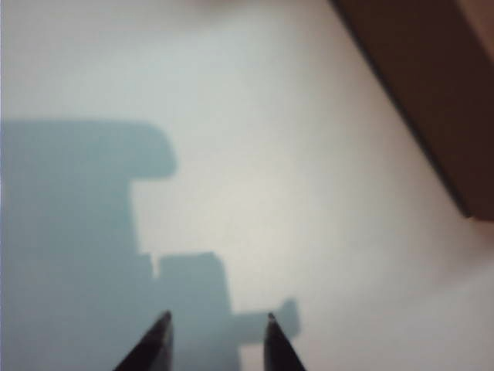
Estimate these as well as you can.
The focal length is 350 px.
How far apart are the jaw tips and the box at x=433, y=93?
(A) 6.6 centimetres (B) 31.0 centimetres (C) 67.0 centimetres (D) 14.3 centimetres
D
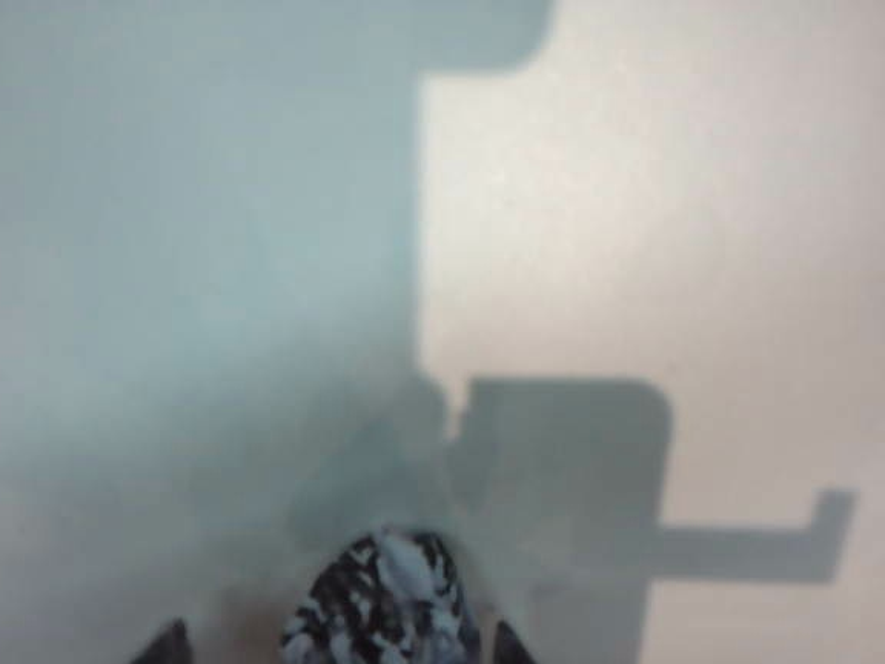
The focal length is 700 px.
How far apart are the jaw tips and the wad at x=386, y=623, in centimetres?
0.9 centimetres
